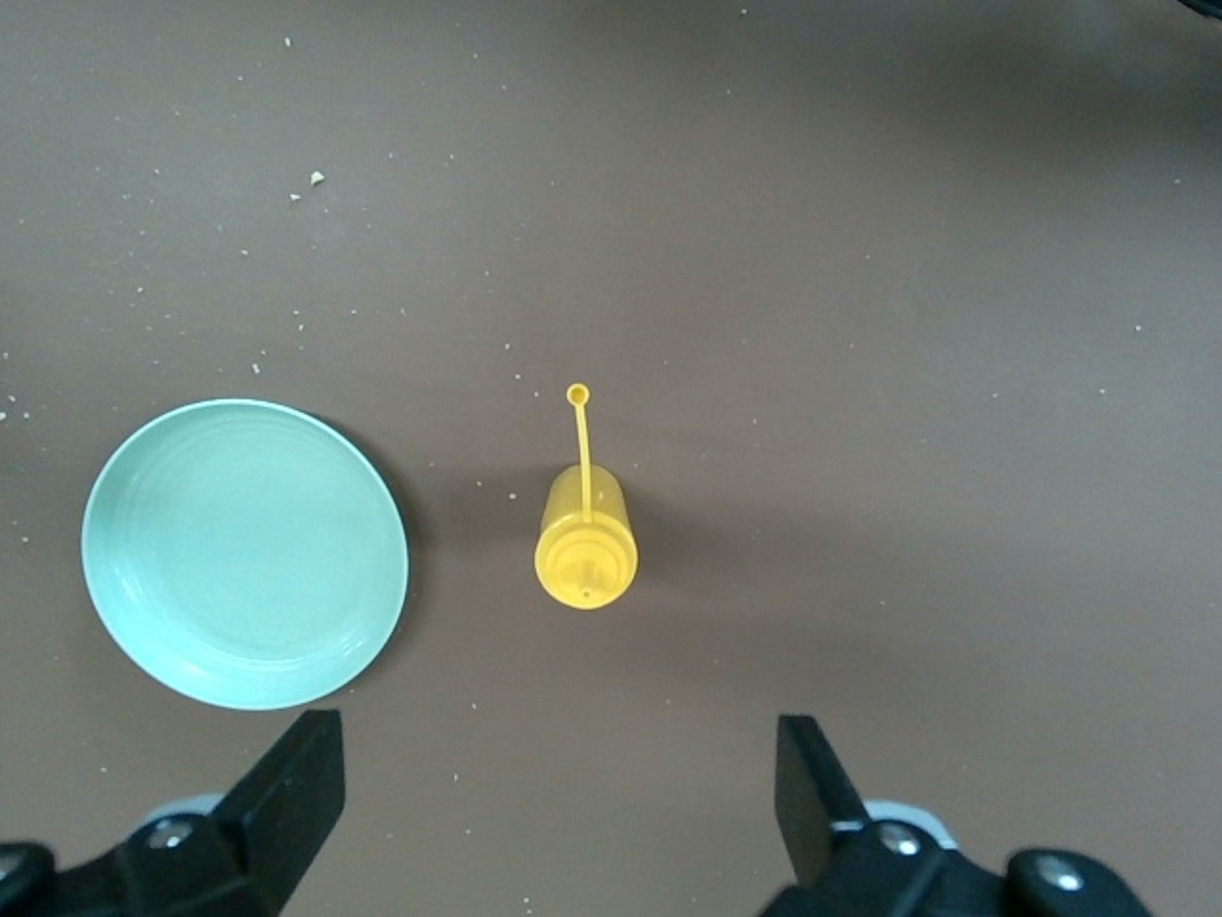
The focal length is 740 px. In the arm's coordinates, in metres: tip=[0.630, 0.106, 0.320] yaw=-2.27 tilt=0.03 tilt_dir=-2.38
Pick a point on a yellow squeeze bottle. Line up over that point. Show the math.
Yellow squeeze bottle: pixel (587, 549)
Where the gripper would land: (576, 548)
Gap right in the picture ≈ 0.006 m
Gap up in the picture ≈ 0.000 m
Picture right, in the arm's axes = (cos(yaw), sin(yaw)) = (cos(-2.27), sin(-2.27)) = (-0.644, -0.765)
Picture up, in the arm's axes = (-sin(yaw), cos(yaw)) = (0.765, -0.644)
Move = gap right · picture right + gap up · picture up = 0.006 · (-0.644, -0.765) + 0.000 · (0.765, -0.644) = (-0.004, -0.005) m
Target = tip + move = (0.630, 0.106) + (-0.004, -0.005) = (0.626, 0.101) m
Distance to move = √((-0.004)² + (-0.005)²) = 0.006 m
Lined up already (within 0.02 m)? 0.006 < 0.02, so yes
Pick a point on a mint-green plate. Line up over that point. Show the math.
Mint-green plate: pixel (243, 543)
Where the gripper would land: (576, 548)
Gap right in the picture ≈ -0.216 m
Gap up in the picture ≈ -0.026 m
Picture right, in the arm's axes = (cos(yaw), sin(yaw)) = (cos(-2.27), sin(-2.27)) = (-0.644, -0.765)
Picture up, in the arm's axes = (-sin(yaw), cos(yaw)) = (0.765, -0.644)
Move = gap right · picture right + gap up · picture up = -0.216 · (-0.644, -0.765) + (-0.026) · (0.765, -0.644) = (0.119, 0.182) m
Target = tip + move = (0.630, 0.106) + (0.119, 0.182) = (0.749, 0.288) m
Distance to move = √(0.119² + 0.182²) = 0.217 m
Lined up already (within 0.02 m)? 0.217 ≥ 0.02, so no
